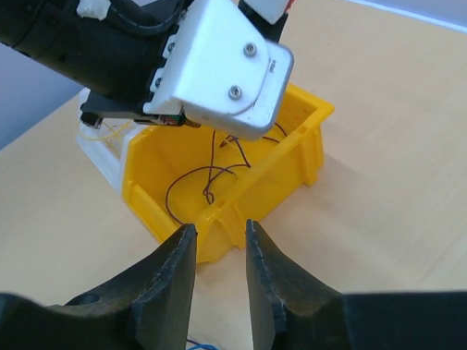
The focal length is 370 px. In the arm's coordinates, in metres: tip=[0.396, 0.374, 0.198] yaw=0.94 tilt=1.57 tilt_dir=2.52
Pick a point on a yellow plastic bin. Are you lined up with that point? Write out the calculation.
Yellow plastic bin: pixel (162, 153)
Going straight down, the gripper lands at: (280, 346)
Gap right in the picture ≈ -0.090 m
Gap up in the picture ≈ 0.164 m
Picture right, in the arm's axes = (cos(yaw), sin(yaw)) = (cos(0.94), sin(0.94)) = (0.590, 0.808)
Picture up, in the arm's axes = (-sin(yaw), cos(yaw)) = (-0.808, 0.590)
Move = gap right × picture right + gap up × picture up = -0.090 × (0.590, 0.808) + 0.164 × (-0.808, 0.590) = (-0.186, 0.024) m
Target = tip + move = (0.396, 0.374) + (-0.186, 0.024) = (0.210, 0.398) m
Distance to move = √((-0.186)² + 0.024²) = 0.188 m
Lined up (within 0.02 m)? 0.188 ≥ 0.02, so no
